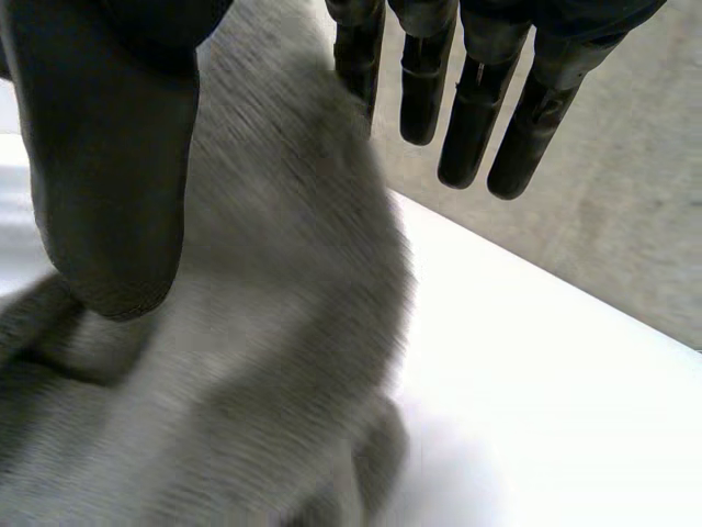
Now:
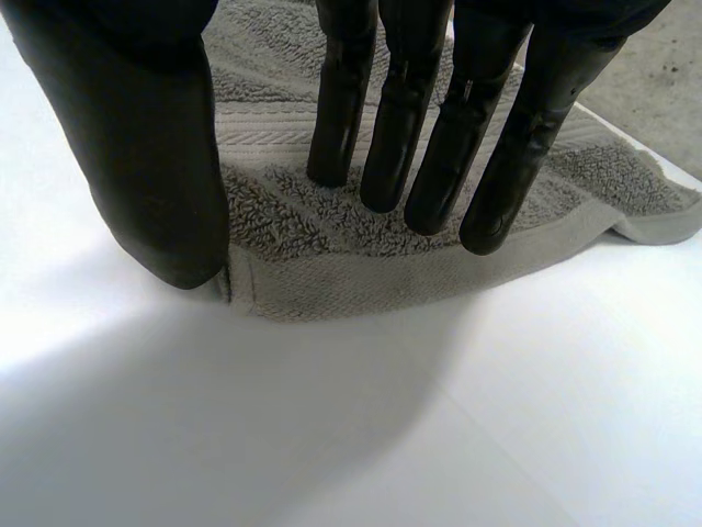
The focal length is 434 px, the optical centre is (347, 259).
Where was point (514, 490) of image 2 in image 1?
out of view
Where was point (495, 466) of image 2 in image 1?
out of view
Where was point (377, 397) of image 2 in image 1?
out of view
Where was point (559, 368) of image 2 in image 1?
out of view
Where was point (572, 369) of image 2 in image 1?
out of view
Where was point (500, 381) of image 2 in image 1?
out of view
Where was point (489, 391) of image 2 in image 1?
out of view
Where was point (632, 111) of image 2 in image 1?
[693, 329]
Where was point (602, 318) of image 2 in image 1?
out of view
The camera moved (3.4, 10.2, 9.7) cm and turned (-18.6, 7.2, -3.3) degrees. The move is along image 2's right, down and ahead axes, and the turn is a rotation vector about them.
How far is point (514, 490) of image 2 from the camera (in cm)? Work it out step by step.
Same point in image 1: out of view, so can't triangulate
Depth ≈ 10.8 cm
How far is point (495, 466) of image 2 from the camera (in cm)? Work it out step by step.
Same point in image 1: out of view, so can't triangulate
Depth ≈ 11.0 cm
